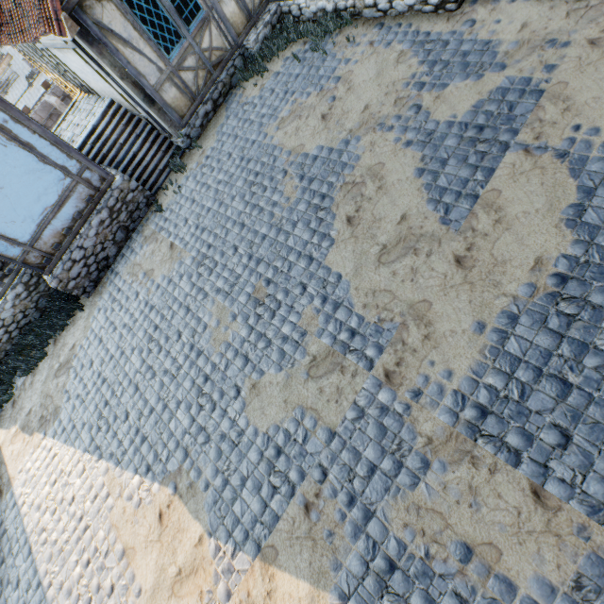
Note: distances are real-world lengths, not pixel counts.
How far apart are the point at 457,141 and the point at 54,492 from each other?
10.7 m

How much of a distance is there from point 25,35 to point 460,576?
38.7 ft

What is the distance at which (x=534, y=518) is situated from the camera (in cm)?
331

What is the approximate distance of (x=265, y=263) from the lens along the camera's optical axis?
605 centimetres

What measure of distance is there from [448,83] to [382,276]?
3900mm

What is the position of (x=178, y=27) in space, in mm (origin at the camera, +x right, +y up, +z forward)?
(-2925, 6511, 7172)

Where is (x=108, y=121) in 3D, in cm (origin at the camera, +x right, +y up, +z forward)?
(-535, 499, 834)

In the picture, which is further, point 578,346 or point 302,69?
point 302,69

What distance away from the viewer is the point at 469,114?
16.9 ft

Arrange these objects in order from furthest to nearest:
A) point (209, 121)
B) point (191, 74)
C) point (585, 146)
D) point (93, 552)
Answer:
point (209, 121)
point (191, 74)
point (93, 552)
point (585, 146)

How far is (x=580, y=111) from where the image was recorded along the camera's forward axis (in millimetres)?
4414

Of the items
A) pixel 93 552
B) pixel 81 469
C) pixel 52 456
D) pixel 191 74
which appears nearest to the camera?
pixel 93 552

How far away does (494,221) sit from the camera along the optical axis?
4445 millimetres

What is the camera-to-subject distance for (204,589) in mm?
4578

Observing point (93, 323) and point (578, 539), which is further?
point (93, 323)

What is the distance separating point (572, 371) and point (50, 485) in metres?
9.85

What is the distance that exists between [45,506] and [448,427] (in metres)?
8.40

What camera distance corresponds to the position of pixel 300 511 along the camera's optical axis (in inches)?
171

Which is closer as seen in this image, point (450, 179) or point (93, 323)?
point (450, 179)

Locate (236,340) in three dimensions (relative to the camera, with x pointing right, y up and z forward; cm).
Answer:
(-125, -73, 577)

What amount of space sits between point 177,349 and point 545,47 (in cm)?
849

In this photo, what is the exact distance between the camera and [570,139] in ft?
14.3

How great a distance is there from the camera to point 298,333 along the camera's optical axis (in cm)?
525
